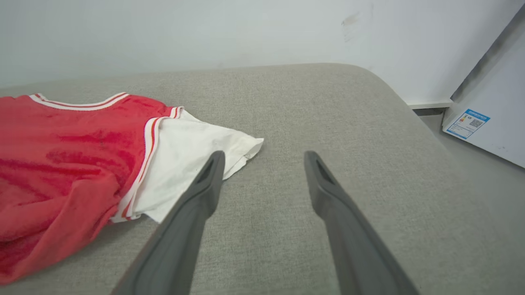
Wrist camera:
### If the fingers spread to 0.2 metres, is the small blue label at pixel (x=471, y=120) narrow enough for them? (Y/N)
Y

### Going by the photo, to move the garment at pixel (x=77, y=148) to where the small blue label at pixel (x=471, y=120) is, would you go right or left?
right

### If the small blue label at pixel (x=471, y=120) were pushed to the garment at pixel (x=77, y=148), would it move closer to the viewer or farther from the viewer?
closer

